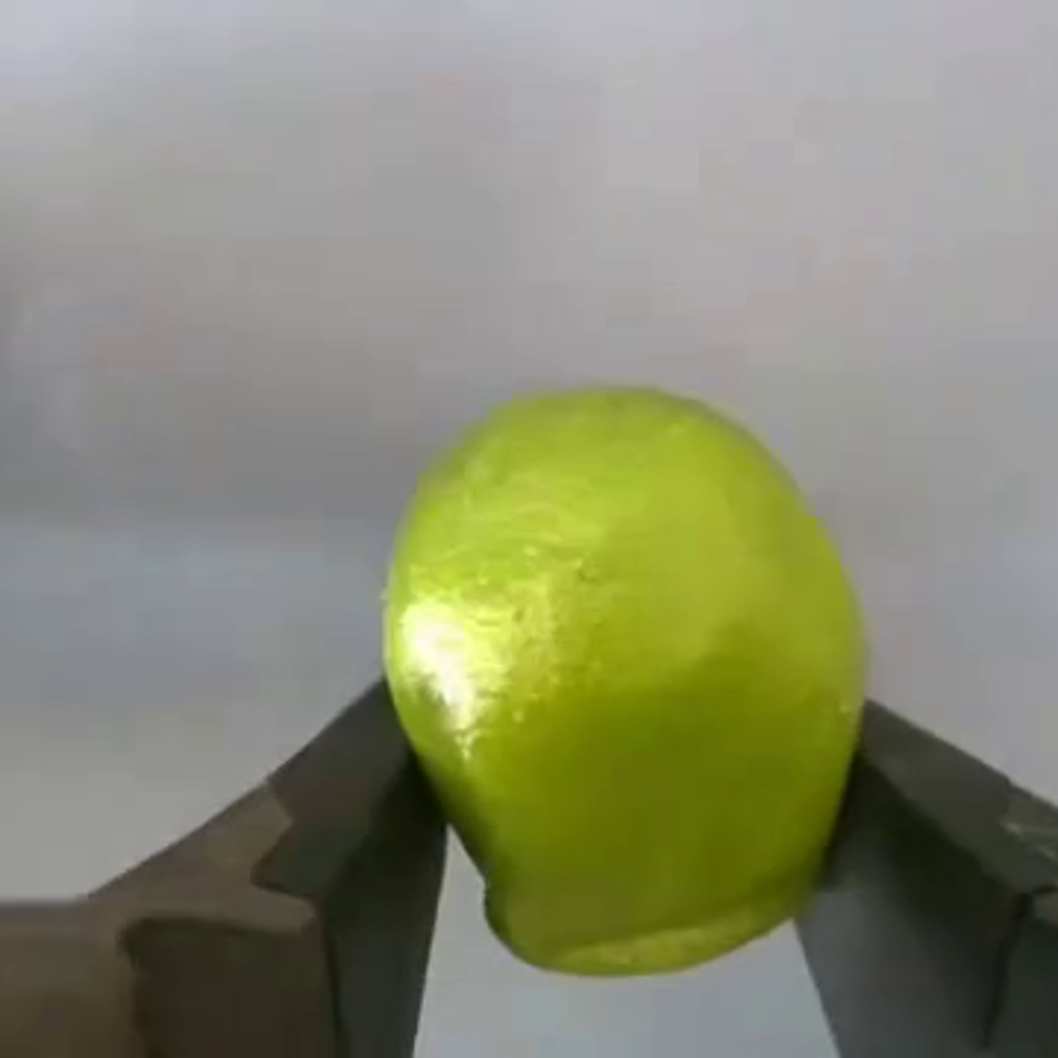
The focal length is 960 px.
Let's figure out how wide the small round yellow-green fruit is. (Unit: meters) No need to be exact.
0.04

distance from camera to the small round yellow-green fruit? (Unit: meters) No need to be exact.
0.08

